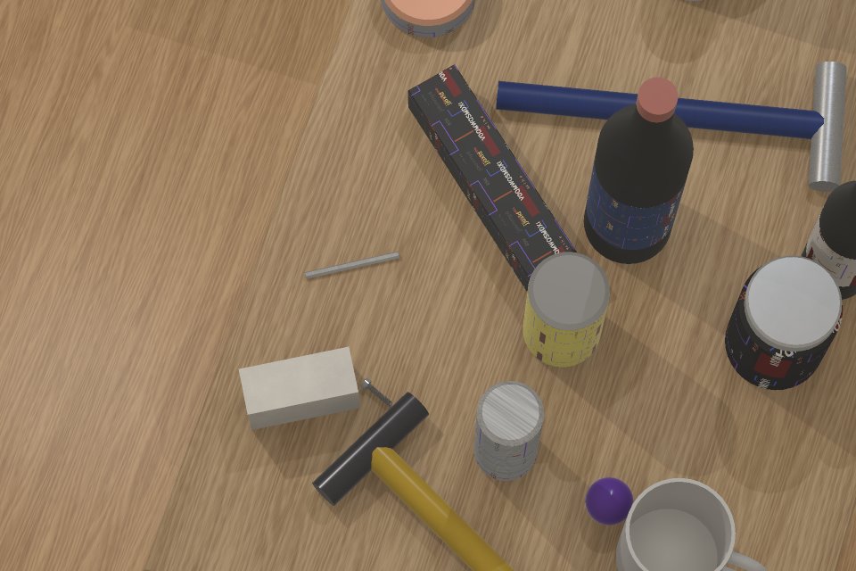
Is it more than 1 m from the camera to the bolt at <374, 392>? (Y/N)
Y.

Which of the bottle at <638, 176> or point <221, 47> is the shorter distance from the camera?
The bottle at <638, 176>.

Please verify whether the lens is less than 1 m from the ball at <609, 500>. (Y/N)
N.

